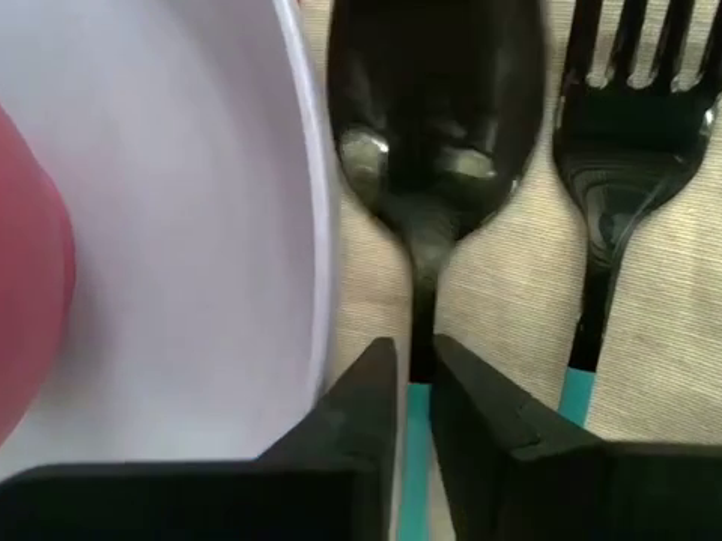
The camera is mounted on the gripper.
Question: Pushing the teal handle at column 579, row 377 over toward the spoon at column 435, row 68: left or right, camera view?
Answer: Left

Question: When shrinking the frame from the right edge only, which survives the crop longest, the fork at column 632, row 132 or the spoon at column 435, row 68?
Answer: The spoon

